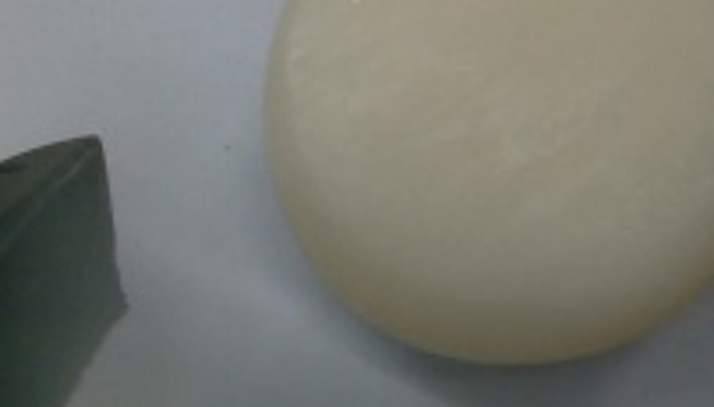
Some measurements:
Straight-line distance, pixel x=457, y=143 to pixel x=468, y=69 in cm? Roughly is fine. about 1 cm
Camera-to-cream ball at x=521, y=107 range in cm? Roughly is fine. about 9 cm
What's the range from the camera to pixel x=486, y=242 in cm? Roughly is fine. about 9 cm
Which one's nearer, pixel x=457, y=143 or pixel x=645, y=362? pixel x=457, y=143
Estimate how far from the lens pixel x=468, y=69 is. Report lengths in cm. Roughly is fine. about 9 cm
